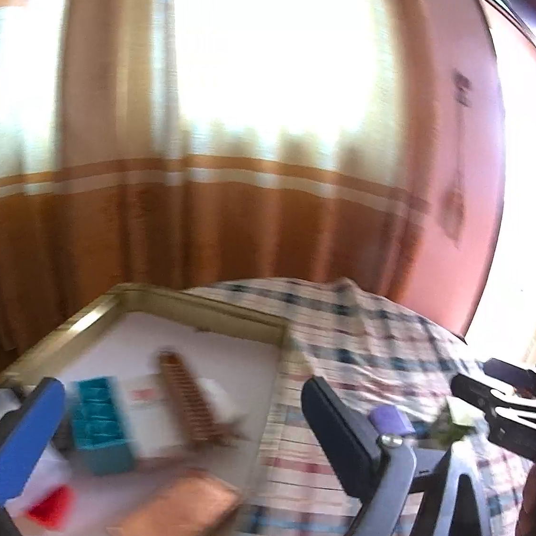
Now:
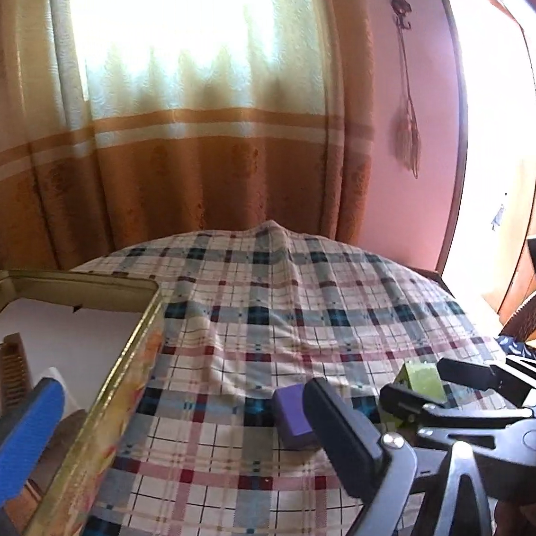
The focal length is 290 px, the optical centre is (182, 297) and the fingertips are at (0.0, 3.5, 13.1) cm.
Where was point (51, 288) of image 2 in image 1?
[180, 308]
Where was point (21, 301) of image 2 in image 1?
[137, 314]
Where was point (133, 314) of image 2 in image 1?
[262, 344]
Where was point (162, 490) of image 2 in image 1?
[295, 478]
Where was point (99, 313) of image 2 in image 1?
[228, 338]
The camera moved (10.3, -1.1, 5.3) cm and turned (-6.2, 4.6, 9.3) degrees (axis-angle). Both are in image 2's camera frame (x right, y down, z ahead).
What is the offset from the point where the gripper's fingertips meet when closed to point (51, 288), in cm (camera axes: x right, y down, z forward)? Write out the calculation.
In image 1: (180, 308)
Lens distortion: too large to triangulate
Depth by eye ≈ 27.6 cm
Right of the camera ≈ -13.3 cm
Down from the camera ≈ -0.9 cm
From the fingertips = (right, down, depth) - fingertips = (-13.3, -0.9, 27.6) - (0.0, 3.5, 13.1) = (-13.3, -4.4, 14.5) cm
If I closed now, would that point be between the fingertips? no
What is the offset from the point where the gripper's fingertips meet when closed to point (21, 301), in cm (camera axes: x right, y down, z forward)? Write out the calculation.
In image 1: (137, 314)
Lens distortion: too large to triangulate
Depth by eye ≈ 28.8 cm
Right of the camera ≈ -17.9 cm
Down from the camera ≈ 0.4 cm
From the fingertips = (right, down, depth) - fingertips = (-17.9, 0.4, 28.8) - (0.0, 3.5, 13.1) = (-17.9, -3.1, 15.7) cm
If I closed now, would that point be between the fingertips? no
